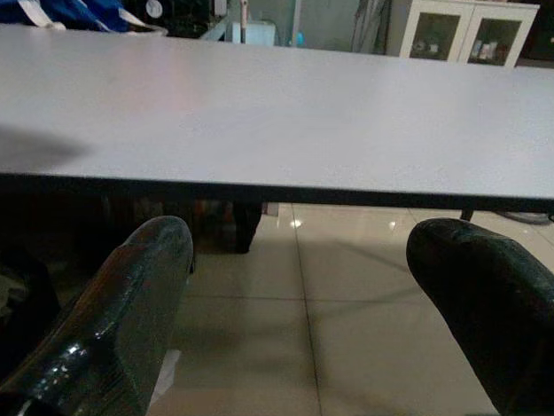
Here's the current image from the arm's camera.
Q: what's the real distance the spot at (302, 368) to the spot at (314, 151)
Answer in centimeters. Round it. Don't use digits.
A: Seventy-two centimetres.
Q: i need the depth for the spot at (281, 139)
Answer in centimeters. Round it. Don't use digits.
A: Thirty-three centimetres.
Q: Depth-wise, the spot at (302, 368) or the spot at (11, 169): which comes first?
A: The spot at (11, 169).
